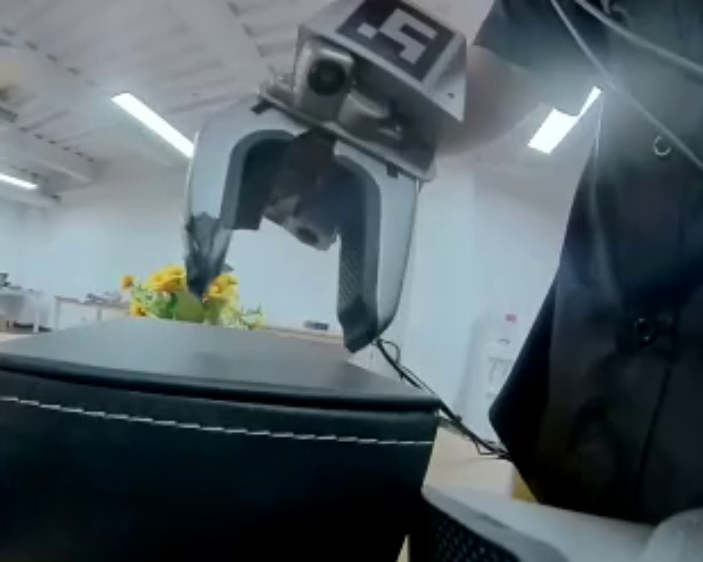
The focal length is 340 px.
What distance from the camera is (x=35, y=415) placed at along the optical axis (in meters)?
0.05

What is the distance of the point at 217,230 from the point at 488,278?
3412mm

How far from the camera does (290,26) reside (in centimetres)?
233.6

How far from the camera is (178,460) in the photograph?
68 millimetres

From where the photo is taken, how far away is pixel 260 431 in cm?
7.6

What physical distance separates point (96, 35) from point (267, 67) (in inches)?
57.00

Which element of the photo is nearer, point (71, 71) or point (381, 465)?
point (381, 465)

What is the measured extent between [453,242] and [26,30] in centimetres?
410.1

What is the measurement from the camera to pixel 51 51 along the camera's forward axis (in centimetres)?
195.0

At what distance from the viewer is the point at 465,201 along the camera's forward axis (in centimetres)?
340.9

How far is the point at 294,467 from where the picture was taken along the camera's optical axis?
0.257 feet

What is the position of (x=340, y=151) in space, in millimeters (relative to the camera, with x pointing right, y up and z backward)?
(-3, 57, -156)

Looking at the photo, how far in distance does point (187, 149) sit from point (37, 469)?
3.60 metres

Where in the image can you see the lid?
(189,367)

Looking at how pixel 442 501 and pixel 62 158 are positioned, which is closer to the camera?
pixel 442 501

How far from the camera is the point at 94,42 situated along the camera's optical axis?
6.658 ft

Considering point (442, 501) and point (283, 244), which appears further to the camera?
point (283, 244)

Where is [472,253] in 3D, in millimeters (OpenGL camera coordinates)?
(1094, 251, -3331)
